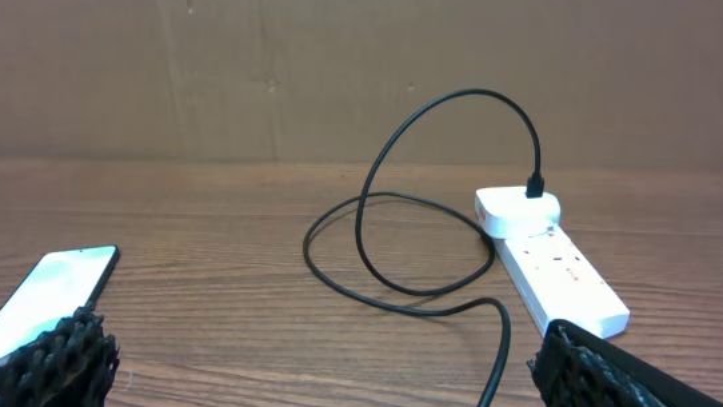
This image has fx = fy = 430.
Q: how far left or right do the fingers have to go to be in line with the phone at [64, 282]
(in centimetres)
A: Left 24.7 cm
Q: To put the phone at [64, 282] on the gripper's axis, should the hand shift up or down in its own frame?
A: Down
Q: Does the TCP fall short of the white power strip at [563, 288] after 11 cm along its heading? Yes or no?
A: Yes
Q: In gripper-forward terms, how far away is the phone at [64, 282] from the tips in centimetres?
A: 24.7 cm
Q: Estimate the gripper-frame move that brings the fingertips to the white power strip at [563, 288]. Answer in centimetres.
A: Right 17.9 cm, then down 14.5 cm, then forward 20.0 cm
